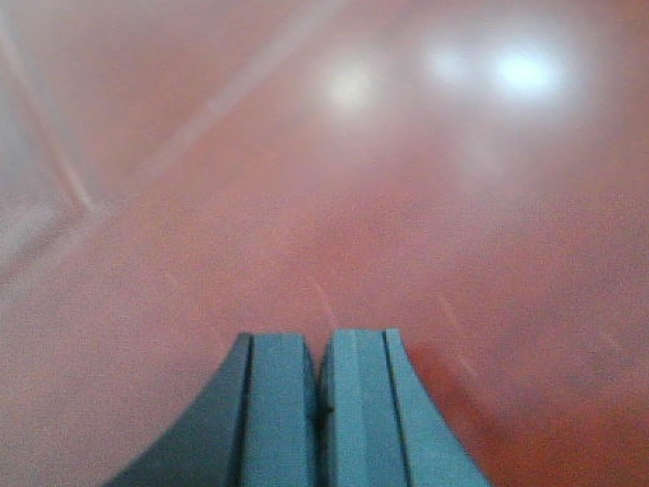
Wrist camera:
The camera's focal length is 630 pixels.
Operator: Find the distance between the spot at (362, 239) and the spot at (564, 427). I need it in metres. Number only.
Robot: 0.060
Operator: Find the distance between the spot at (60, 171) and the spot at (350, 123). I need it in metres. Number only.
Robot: 0.088
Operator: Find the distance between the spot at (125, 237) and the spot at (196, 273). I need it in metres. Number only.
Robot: 0.025
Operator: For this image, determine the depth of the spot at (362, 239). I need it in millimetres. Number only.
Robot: 156
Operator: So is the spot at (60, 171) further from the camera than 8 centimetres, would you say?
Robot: Yes.
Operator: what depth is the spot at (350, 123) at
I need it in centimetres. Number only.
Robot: 16.7
